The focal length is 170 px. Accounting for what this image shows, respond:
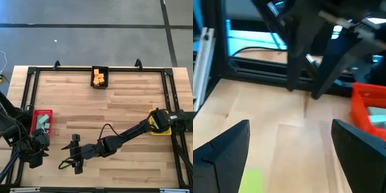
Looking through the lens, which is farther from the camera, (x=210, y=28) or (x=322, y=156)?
(x=210, y=28)

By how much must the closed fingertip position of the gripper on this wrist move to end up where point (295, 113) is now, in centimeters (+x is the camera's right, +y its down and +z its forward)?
(0.7, 1.3, 21.3)

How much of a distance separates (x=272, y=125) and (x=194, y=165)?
24.4 centimetres

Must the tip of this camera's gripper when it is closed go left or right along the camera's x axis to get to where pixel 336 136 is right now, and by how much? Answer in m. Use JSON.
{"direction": "right", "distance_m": 0.024}

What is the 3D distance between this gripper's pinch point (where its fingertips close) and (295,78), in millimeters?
70

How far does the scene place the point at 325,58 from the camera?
19.8 cm

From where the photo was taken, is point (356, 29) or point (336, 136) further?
point (356, 29)

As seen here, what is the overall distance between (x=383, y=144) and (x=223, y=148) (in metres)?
0.064

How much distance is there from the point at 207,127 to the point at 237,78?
140 millimetres

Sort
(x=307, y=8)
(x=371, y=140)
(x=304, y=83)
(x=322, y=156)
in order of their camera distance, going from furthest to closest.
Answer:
1. (x=304, y=83)
2. (x=322, y=156)
3. (x=307, y=8)
4. (x=371, y=140)

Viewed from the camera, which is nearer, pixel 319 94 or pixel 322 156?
pixel 319 94

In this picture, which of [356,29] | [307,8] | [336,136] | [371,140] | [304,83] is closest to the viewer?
[371,140]

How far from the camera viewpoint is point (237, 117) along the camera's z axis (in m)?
0.294

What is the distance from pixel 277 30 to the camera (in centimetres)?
30.8

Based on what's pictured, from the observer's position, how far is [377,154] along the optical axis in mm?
66

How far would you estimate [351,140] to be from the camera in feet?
0.274

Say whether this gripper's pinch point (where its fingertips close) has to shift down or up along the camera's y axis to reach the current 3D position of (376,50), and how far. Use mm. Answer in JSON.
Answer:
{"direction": "up", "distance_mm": 62}

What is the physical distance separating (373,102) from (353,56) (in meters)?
0.207

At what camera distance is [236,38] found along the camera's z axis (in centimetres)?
55.4

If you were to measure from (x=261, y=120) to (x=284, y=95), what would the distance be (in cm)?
8.9

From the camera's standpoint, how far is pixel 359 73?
0.420 m

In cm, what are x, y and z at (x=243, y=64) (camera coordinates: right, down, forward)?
(-10.9, -7.7, 40.6)

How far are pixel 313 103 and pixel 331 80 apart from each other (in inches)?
7.01

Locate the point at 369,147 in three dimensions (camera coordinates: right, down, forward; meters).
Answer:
(0.031, 0.020, 0.071)

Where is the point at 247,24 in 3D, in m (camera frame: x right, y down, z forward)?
(-0.147, -0.250, 0.595)

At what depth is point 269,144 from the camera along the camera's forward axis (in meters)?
0.261

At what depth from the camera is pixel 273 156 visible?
0.246m
